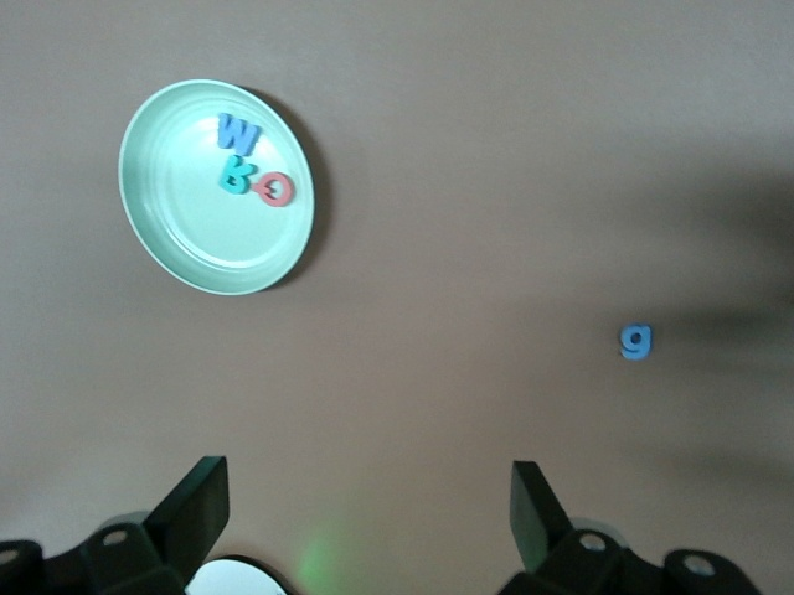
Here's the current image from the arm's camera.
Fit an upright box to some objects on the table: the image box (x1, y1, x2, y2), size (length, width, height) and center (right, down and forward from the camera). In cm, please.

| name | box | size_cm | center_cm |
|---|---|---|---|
| mint green plate | [119, 79, 314, 295] | [19.5, 18.8, 2.3] | [-17.4, -10.1, 46.6] |

